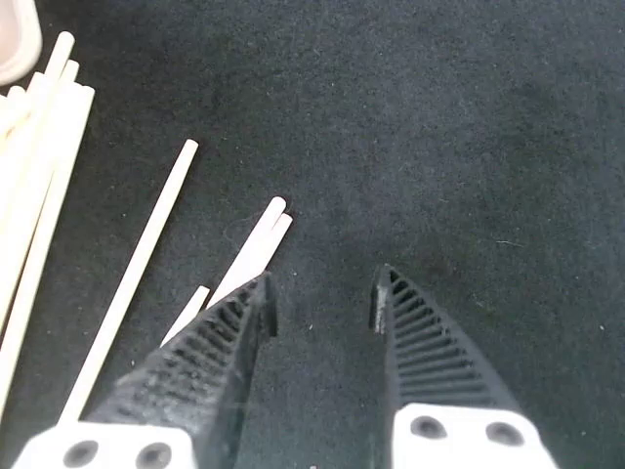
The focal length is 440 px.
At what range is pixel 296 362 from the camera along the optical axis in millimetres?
159

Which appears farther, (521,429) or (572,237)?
(572,237)

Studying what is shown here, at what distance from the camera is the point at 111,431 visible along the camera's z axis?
76mm

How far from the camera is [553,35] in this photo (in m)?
0.18

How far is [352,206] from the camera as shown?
16.9 cm

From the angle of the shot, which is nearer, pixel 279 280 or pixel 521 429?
pixel 521 429

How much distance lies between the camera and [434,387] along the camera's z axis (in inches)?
3.45

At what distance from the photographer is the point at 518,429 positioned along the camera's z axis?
2.97 inches

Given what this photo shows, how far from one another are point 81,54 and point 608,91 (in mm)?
214

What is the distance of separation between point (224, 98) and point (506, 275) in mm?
128

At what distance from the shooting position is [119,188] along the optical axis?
0.567 feet

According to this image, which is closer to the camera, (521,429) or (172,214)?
(521,429)

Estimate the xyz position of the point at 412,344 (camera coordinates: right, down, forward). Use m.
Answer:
(0.024, 0.026, 0.100)

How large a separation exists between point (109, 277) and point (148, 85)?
0.258 feet

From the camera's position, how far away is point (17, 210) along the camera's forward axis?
0.547ft

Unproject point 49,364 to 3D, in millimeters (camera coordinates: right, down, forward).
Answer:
(-93, 49, 161)

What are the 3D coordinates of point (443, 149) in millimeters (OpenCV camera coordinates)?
(53, -31, 173)

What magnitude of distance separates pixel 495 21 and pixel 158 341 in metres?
0.18

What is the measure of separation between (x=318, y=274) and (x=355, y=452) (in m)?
0.06

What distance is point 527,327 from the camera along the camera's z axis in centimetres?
15.9

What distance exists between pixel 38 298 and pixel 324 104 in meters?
0.13
